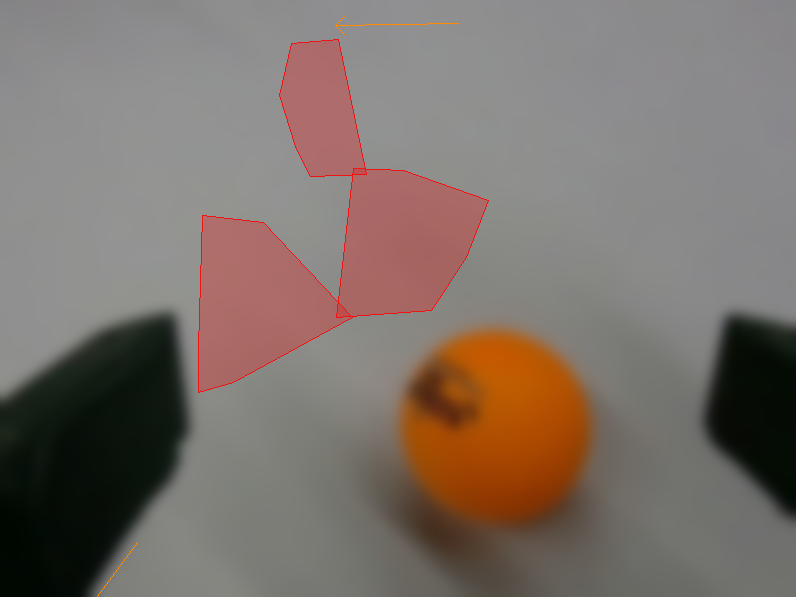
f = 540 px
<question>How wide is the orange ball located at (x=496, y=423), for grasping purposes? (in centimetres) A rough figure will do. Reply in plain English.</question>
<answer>I'd estimate 4 centimetres.</answer>
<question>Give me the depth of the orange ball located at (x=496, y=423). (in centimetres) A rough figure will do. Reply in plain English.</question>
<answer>I'd estimate 10 centimetres.</answer>
